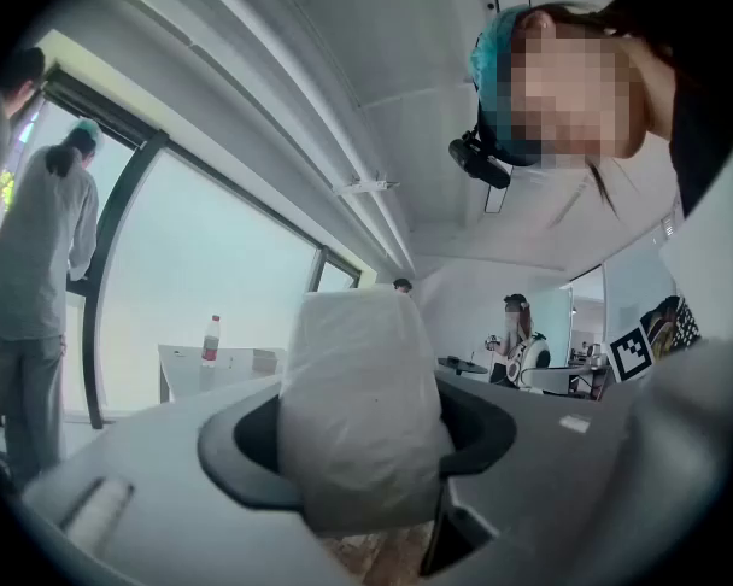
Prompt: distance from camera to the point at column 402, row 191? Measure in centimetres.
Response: roughly 279.2 cm

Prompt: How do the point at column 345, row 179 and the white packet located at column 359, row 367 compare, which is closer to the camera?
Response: the white packet located at column 359, row 367

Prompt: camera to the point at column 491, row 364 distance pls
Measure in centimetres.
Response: roughly 253.3 cm

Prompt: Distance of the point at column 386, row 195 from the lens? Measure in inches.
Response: roughly 50.4 in

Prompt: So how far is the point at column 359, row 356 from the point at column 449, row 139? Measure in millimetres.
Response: roughly 2575 mm

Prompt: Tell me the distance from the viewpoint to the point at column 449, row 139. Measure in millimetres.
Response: roughly 1619 mm

